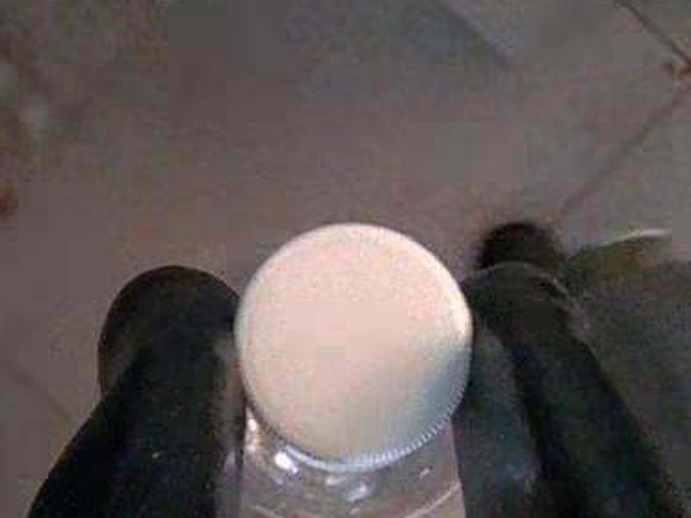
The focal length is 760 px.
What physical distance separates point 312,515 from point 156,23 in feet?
1.957

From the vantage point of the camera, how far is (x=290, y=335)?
0.286 ft

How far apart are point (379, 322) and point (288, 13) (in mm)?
573

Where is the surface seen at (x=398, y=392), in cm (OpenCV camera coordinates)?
(0.6, 1.5, 8.6)

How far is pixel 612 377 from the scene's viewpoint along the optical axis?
0.245 feet

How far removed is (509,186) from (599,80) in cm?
10.5

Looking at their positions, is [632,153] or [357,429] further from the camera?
[632,153]

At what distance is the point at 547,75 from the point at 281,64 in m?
0.213

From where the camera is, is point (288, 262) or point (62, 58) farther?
point (62, 58)

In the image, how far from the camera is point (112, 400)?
2.83 inches

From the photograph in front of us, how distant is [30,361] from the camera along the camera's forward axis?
0.680 meters

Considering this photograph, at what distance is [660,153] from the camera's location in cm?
60.7

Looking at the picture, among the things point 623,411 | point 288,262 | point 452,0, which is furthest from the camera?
point 452,0

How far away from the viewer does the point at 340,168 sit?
62.8cm

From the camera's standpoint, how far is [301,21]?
2.029 feet

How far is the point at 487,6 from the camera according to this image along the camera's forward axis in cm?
52.8

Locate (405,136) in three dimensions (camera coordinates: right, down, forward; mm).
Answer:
(48, -100, 619)

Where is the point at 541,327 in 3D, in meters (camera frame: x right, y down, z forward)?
(0.021, 0.007, 0.083)

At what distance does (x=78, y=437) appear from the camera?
0.068m

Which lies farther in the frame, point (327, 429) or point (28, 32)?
point (28, 32)

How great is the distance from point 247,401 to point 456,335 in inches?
1.00

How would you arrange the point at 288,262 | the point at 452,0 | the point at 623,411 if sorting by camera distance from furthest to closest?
the point at 452,0 → the point at 288,262 → the point at 623,411

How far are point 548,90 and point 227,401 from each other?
1.893 ft
